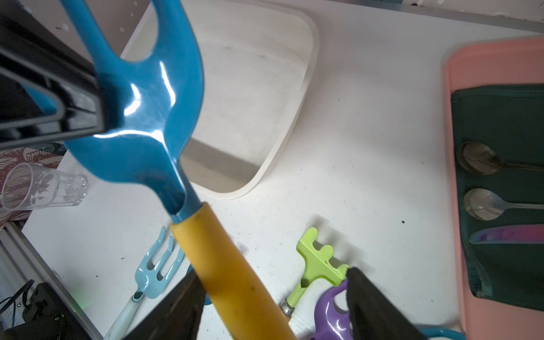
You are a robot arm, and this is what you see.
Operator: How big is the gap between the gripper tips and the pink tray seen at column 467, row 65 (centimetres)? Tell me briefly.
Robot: Straight-line range from the fingertips to the pink tray: 37.5cm.
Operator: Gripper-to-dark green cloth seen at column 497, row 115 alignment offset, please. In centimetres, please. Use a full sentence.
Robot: To point right at the dark green cloth, I need to shift 28.7cm to the right and 3.5cm up.
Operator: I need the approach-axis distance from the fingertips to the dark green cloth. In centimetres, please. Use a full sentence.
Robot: The along-axis distance from the fingertips to the dark green cloth works out to 18.7cm.
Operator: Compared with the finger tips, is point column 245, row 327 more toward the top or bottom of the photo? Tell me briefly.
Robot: Point column 245, row 327 is closer to the bottom edge than the finger tips.
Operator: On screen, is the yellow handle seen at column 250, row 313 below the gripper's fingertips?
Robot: Yes.
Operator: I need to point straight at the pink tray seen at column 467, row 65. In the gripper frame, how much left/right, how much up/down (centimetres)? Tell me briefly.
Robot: Shift 27.3cm to the right and 8.8cm up.
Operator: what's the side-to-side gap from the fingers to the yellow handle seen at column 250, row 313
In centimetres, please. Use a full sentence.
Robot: The TCP must translate sideways to align with the yellow handle seen at column 250, row 313, by 1.0cm to the left.
